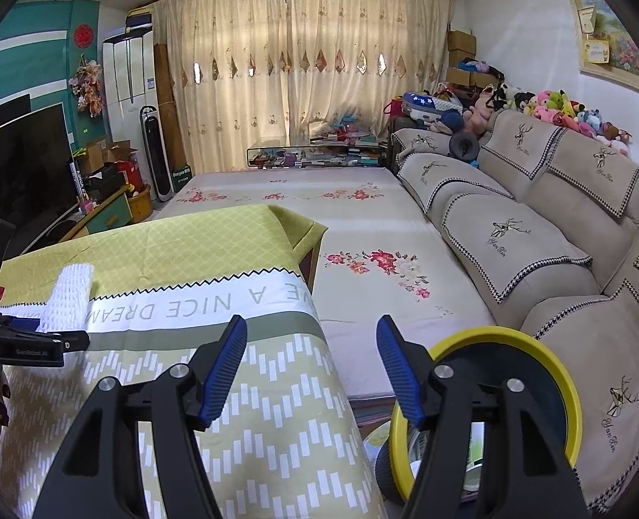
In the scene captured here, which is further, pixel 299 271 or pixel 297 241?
pixel 297 241

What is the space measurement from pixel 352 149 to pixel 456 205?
141.4 centimetres

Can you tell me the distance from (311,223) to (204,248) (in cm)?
17.2

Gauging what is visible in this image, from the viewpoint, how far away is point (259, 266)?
0.817ft

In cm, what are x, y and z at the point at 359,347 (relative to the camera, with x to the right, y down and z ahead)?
(12.4, 27.2, 76.5)

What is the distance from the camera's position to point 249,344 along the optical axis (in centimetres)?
18.5

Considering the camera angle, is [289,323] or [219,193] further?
[219,193]

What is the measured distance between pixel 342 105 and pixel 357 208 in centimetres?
143.2

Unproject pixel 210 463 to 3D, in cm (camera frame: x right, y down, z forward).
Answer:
(-6.4, 12.4, 11.0)

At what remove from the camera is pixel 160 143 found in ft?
5.945

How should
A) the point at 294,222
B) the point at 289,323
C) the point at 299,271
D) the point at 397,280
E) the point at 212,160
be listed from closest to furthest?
the point at 289,323 < the point at 299,271 < the point at 294,222 < the point at 397,280 < the point at 212,160

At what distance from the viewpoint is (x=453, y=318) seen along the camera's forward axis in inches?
33.10

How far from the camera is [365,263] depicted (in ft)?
3.636

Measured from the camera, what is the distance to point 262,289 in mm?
228

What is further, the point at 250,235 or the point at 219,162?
the point at 219,162

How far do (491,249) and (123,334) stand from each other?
1.045m

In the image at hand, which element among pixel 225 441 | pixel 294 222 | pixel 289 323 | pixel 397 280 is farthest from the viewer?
pixel 397 280

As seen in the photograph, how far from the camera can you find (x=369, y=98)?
7.240 feet

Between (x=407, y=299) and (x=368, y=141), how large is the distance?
5.750ft

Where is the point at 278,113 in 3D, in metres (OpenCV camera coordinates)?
(-0.411, -1.501, 2.351)

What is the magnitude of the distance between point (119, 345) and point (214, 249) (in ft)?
0.472

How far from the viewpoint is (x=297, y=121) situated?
2421 mm

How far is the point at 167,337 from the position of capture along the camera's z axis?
0.184m
